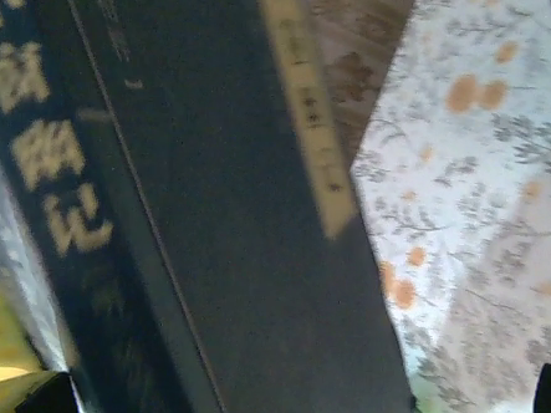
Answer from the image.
Horizontally, the book at (169, 187) is offset from the gripper to the left.
